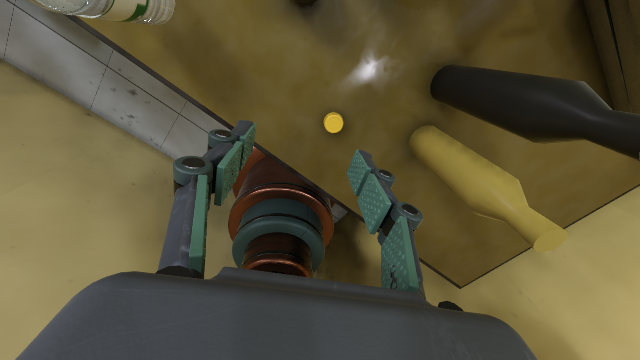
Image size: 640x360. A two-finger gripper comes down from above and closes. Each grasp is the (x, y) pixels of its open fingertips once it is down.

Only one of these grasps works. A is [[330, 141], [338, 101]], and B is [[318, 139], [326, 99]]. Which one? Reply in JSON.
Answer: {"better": "A", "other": "slips"}

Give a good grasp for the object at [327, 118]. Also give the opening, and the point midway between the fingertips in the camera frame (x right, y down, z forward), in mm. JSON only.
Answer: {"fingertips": [[318, 127], [348, 115]], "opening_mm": 52, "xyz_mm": [21, -95, 373]}

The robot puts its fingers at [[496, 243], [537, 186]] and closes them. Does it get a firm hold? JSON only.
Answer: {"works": true}

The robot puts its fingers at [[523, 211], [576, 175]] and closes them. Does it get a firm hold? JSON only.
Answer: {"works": false, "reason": "finger_hits_object"}

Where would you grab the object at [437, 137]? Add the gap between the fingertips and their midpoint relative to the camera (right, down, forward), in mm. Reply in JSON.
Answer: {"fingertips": [[495, 231], [542, 197]], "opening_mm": 49, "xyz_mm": [191, 34, 220]}

